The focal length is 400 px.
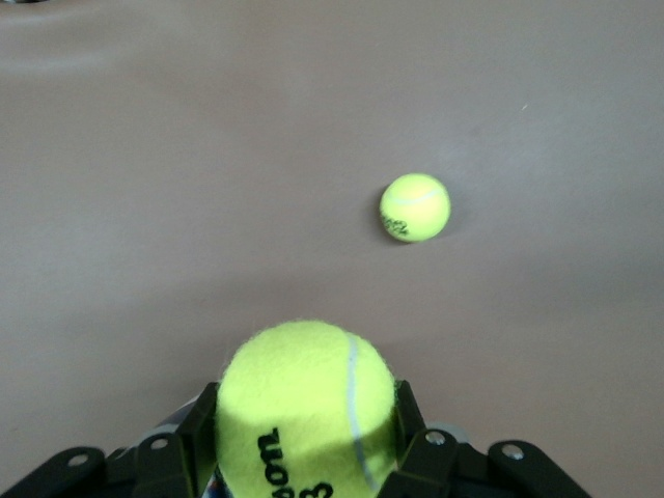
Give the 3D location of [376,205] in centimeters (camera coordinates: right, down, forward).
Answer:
(4.5, -4.9, 43.8)

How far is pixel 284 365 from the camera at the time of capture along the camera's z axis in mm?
130

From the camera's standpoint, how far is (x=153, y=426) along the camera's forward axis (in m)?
0.47

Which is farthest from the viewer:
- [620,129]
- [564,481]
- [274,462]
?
[620,129]

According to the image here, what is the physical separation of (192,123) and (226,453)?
392 mm

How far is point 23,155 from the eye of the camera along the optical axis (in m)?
0.45

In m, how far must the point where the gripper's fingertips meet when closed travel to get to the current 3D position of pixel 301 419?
0.04

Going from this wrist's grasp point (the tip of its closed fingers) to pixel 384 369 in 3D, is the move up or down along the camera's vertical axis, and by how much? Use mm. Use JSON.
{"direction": "up", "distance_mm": 18}

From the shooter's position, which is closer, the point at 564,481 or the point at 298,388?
the point at 564,481

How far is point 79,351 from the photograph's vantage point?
0.46 m

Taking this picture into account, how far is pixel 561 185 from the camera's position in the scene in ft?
1.41

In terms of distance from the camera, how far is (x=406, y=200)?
0.38 m

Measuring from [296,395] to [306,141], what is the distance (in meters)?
0.35

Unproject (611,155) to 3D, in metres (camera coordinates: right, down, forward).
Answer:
(0.295, -0.102, 0.424)

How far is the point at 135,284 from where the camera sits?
454 mm

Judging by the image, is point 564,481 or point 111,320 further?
point 111,320

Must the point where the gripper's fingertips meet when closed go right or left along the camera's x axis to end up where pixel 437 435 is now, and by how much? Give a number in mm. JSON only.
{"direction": "right", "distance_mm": 39}

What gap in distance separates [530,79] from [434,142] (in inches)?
4.75

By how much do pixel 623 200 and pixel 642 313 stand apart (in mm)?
126

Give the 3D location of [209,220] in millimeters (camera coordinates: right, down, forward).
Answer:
(-139, -34, 446)

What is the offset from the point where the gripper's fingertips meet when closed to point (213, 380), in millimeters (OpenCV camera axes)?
(-128, 89, 295)

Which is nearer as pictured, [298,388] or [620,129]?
[298,388]

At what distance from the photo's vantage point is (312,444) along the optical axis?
0.12 metres

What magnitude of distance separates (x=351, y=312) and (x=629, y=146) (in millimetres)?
346

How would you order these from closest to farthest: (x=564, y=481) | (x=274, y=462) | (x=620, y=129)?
(x=564, y=481), (x=274, y=462), (x=620, y=129)

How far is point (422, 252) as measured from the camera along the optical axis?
1.442 ft
